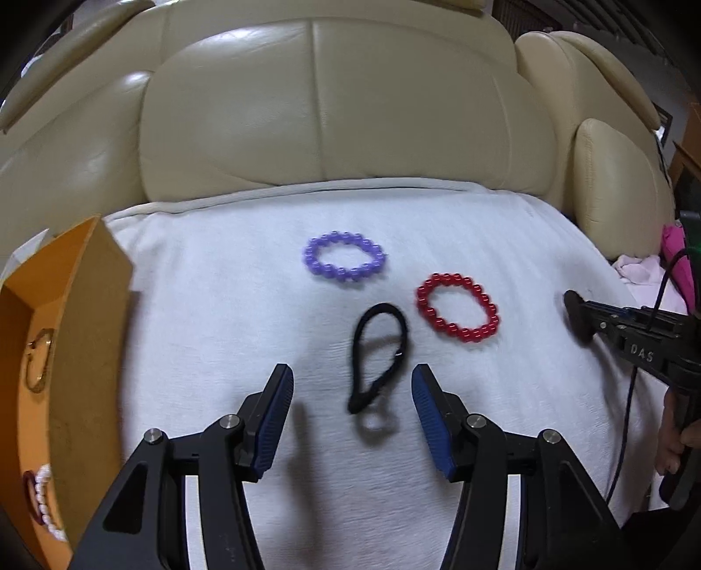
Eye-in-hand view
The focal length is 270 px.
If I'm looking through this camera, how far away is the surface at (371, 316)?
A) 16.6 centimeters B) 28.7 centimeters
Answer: A
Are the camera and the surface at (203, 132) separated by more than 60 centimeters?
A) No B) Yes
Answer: A
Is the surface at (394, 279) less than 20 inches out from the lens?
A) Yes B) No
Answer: A
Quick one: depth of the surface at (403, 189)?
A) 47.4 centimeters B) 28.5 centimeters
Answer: B
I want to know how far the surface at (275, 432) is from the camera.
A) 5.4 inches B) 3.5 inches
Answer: B
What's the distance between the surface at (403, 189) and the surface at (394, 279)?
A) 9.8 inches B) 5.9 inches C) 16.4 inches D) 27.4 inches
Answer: B
